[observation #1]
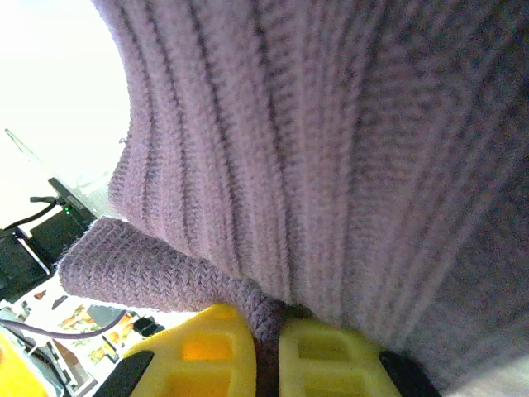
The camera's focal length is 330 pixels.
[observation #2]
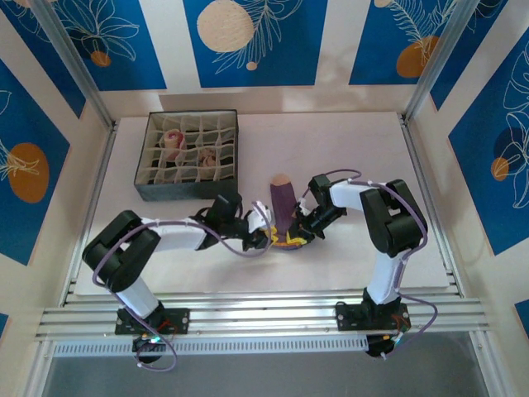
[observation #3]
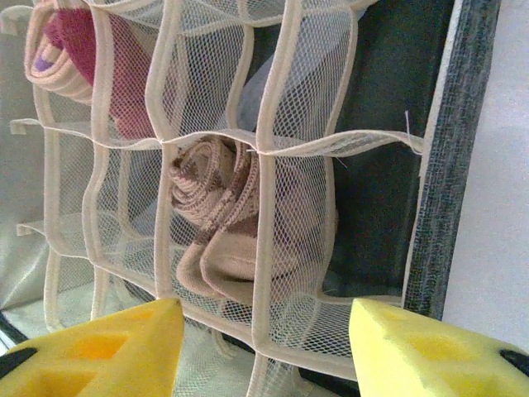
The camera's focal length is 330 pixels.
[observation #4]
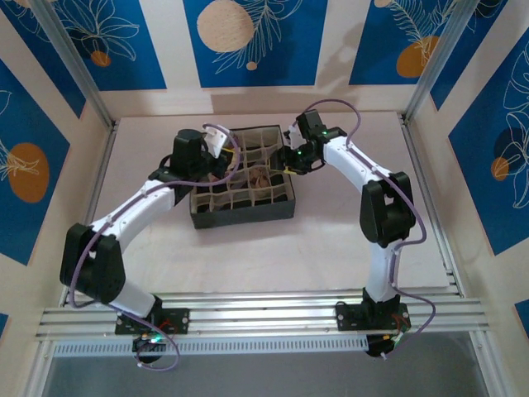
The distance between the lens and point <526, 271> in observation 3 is 15.1 centimeters.
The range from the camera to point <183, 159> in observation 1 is 6.0 centimeters.
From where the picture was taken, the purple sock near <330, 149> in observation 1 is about 4.6 centimeters away.
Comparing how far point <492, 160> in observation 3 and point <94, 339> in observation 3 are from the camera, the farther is point <492, 160> in observation 3.
